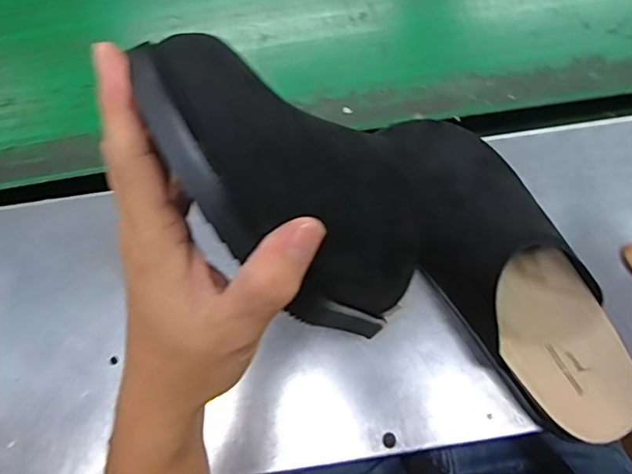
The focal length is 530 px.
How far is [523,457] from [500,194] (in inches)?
10.01

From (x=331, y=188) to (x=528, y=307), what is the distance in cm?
24.7

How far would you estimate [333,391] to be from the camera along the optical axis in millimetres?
596

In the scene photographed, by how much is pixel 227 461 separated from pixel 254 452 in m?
0.03

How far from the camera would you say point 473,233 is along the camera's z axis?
14.95 inches

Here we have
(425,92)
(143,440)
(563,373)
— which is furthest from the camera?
(425,92)

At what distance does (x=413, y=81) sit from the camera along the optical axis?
515 millimetres

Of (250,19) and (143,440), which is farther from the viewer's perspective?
(250,19)

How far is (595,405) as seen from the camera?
0.39m

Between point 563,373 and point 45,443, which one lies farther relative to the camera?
point 45,443

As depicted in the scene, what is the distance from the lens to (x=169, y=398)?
239mm

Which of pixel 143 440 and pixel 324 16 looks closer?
pixel 143 440

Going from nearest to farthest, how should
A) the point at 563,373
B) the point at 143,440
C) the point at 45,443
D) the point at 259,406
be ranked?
the point at 143,440 → the point at 563,373 → the point at 45,443 → the point at 259,406

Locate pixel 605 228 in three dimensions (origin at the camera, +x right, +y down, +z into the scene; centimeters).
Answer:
(25.7, -0.9, 46.5)

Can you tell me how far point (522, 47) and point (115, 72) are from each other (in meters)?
0.45

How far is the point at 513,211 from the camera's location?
1.312ft

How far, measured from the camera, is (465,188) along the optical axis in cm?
40.1

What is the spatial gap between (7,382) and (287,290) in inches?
14.28

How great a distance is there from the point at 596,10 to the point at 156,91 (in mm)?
510

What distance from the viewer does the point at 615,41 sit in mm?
508

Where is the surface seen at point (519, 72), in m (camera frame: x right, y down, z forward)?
(0.203, -0.164, 0.507)

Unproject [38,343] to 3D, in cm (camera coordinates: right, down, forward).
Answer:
(-23.9, 9.0, 47.7)

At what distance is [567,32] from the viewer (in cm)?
51.5
